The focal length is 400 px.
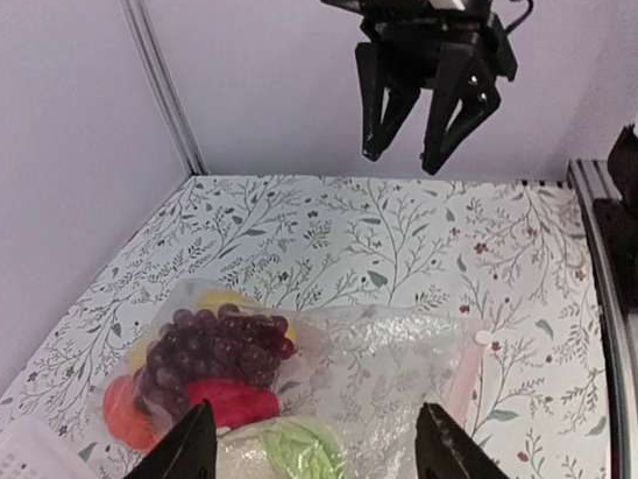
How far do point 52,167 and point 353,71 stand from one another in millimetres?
497

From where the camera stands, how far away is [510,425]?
0.294m

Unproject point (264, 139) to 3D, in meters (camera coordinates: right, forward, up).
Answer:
(-0.102, 0.728, 0.188)

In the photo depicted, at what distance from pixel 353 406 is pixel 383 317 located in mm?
109

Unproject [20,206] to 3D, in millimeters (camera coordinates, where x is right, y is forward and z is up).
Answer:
(-433, 462, 43)

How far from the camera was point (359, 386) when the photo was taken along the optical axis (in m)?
0.363

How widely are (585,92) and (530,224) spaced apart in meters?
0.236

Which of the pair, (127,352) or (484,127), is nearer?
(127,352)

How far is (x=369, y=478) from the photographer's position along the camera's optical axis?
0.291 meters

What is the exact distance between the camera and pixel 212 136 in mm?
764

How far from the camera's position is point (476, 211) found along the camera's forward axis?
0.517 metres

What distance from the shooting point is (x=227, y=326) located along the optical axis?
318 mm

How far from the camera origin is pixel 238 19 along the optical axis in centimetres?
58.2

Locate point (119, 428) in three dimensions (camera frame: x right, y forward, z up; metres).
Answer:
(-0.179, 0.300, -0.172)

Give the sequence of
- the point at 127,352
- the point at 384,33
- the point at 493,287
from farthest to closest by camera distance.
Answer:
the point at 127,352
the point at 493,287
the point at 384,33

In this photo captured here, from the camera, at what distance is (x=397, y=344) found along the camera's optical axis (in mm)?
390

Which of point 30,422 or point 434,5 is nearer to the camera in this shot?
point 434,5

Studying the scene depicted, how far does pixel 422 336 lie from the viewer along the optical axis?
1.285ft

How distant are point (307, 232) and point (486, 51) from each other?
14.98 inches

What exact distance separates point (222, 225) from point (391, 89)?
1.377 feet

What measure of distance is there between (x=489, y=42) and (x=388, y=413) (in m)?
0.309

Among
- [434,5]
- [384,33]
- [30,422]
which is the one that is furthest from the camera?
[30,422]

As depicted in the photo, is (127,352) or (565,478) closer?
(565,478)
